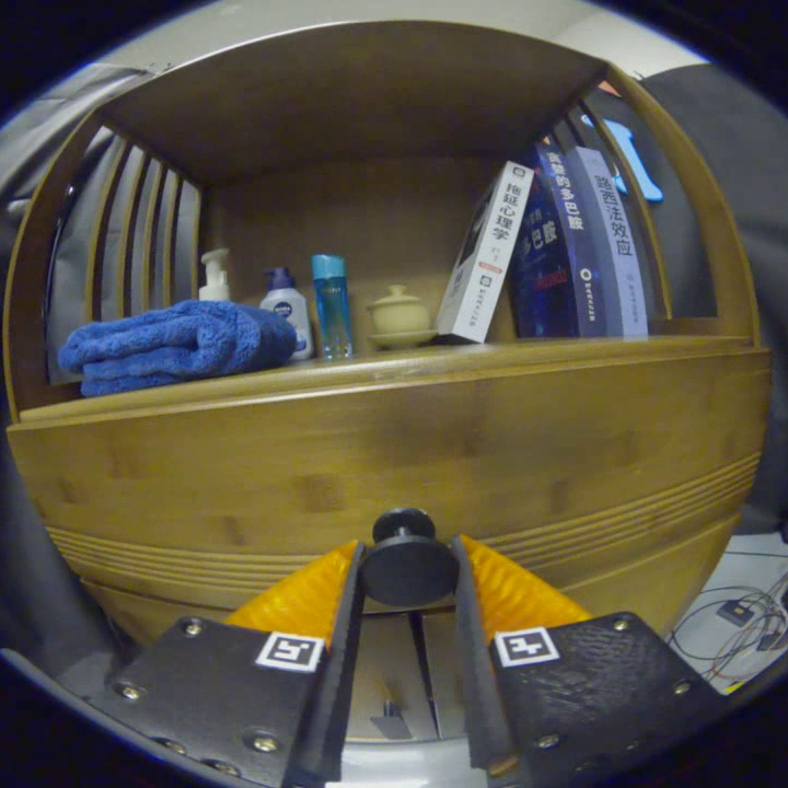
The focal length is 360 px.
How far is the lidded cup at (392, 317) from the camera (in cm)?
40.8
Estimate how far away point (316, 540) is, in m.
0.155
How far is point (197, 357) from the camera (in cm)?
20.2
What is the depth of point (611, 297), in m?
0.296
